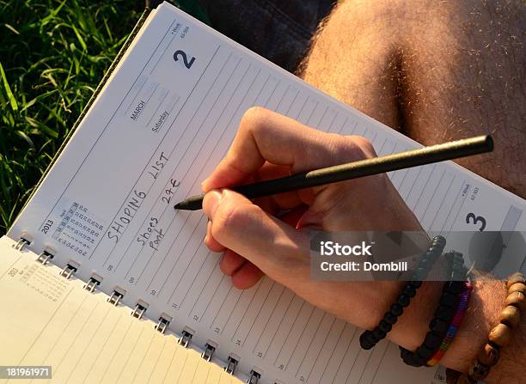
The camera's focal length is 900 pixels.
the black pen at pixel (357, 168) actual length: 16 cm
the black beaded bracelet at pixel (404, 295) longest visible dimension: 7 cm
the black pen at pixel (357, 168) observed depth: 45 cm
